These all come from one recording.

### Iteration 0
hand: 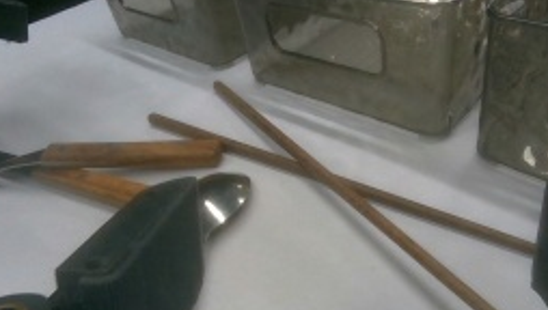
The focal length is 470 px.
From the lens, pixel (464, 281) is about 17.7 centimetres away.

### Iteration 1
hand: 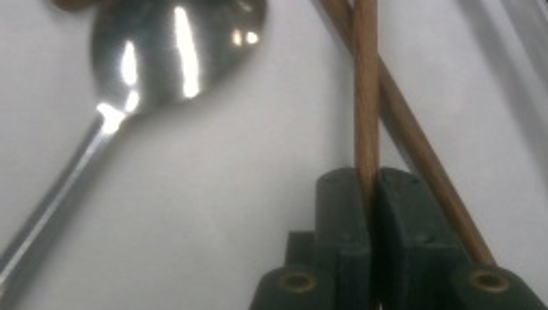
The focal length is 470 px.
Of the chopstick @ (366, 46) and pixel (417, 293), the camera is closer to pixel (417, 293).

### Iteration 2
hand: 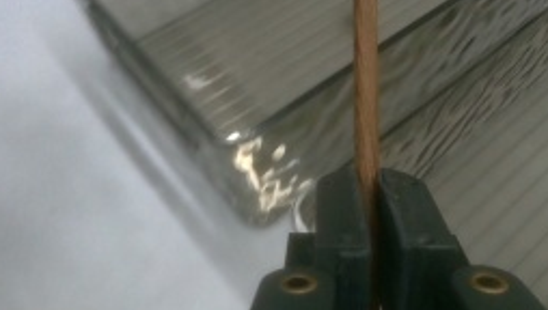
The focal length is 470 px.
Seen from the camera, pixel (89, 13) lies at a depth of 23.4 centimetres.
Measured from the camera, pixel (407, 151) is 18.4 centimetres away.

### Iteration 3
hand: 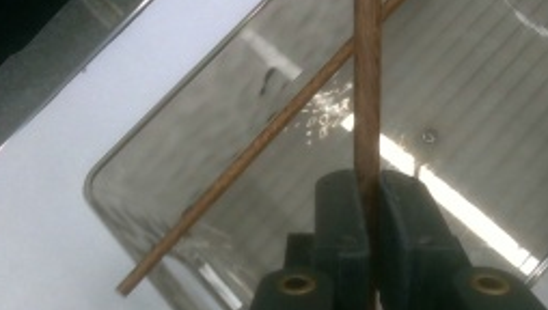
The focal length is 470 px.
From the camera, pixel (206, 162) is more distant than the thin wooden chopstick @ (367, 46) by 16.6 centimetres.
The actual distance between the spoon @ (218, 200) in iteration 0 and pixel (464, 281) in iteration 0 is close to 12.3 centimetres.
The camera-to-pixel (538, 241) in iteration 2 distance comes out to 20.4 centimetres.

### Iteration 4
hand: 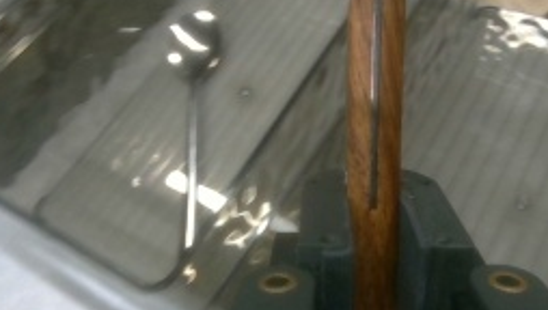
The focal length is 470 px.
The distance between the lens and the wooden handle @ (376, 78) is 8.8 centimetres.
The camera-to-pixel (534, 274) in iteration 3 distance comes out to 19.9 centimetres.
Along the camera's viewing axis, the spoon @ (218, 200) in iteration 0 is 24.0 centimetres out.
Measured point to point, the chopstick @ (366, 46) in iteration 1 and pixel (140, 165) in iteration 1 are 6.3 centimetres apart.
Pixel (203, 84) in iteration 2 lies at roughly 27.1 centimetres from the camera.
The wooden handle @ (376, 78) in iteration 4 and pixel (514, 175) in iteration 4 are 17.8 centimetres apart.
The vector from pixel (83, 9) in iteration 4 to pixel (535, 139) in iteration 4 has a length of 27.5 centimetres.
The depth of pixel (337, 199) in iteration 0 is 22.8 centimetres.
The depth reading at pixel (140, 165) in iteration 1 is 11.5 centimetres.
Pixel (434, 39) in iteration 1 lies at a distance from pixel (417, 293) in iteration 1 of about 8.1 centimetres.
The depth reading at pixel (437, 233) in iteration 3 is 7.5 centimetres.
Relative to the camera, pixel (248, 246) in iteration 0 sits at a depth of 21.6 centimetres.
